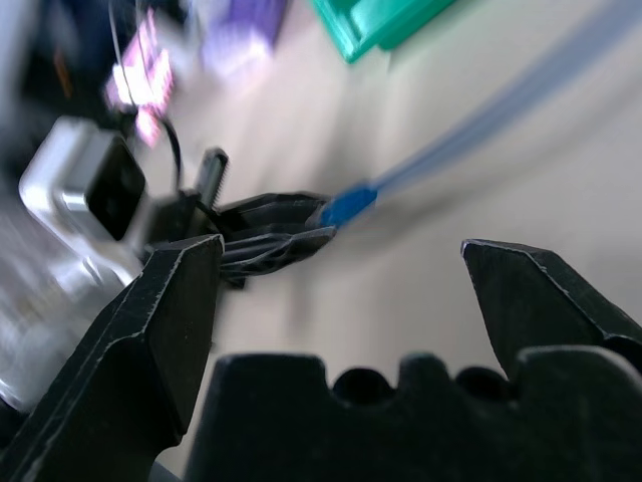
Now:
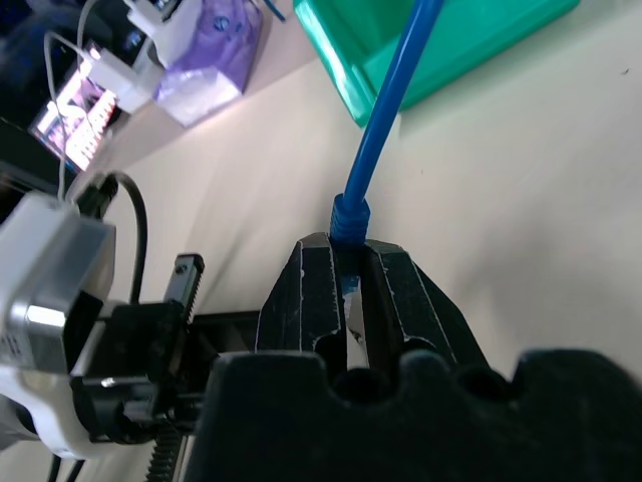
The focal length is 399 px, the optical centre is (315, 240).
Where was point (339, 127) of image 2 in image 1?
[345, 68]
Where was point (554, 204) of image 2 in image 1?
[487, 117]
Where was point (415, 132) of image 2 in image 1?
[401, 67]
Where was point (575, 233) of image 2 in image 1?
[497, 138]
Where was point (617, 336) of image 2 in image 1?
[508, 209]
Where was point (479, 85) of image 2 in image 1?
[452, 23]
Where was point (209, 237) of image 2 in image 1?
[243, 170]
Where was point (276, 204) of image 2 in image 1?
[294, 138]
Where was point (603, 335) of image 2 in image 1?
[499, 209]
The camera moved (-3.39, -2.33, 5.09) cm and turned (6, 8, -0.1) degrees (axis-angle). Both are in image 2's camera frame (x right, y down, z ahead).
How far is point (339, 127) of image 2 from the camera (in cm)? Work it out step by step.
In image 1: (345, 68)
Lens distortion: small
Corrected for the turn = (345, 68) rotated by (-6, -8, 0.1) degrees = (289, 116)
Parallax in x = 289 − 339 = -50 px
Pixels from centre = 289 − 315 = -26 px
Depth = (focal length × move right − pixels from centre × move ahead) / parallax = (399 × (-3.39) − (-26) × 5.09) / (-50) = (-1352.61 − (-132.34)) / (-50) = -1220.27 / (-50) = 24.4 cm
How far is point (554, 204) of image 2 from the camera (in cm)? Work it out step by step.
In image 1: (487, 117)
Lens distortion: small
Corrected for the turn = (487, 117) rotated by (-6, -8, 0.1) degrees = (421, 166)
Parallax in x = 421 − 554 = -133 px
Pixels from centre = 421 − 315 = 106 px
Depth = (focal length × move right − pixels from centre × move ahead) / parallax = (399 × (-3.39) − 106 × 5.09) / (-133) = (-1352.61 − 539.54) / (-133) = -1892.15 / (-133) = 14.2 cm
